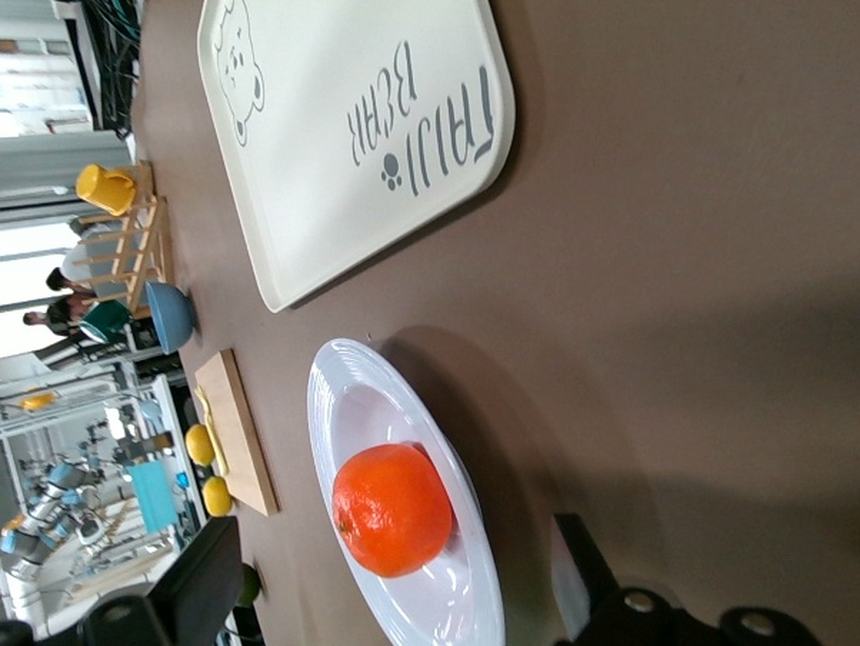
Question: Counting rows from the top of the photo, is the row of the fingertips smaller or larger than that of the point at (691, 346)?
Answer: larger

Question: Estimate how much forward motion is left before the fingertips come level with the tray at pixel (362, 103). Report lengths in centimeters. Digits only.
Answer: 16.0

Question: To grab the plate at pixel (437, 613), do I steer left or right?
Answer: right

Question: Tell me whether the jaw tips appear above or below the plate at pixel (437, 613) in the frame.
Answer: above

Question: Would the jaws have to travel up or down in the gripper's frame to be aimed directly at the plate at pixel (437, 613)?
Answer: down

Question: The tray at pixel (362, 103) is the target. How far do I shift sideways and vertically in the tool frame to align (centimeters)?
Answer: 2.7 to the left, 16.4 up

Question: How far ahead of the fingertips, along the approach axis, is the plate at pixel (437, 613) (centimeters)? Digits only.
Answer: 16.1

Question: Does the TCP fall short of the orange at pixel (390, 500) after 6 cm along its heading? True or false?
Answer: true

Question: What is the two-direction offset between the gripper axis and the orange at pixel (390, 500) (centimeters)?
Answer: 1.1 to the left, 5.1 down

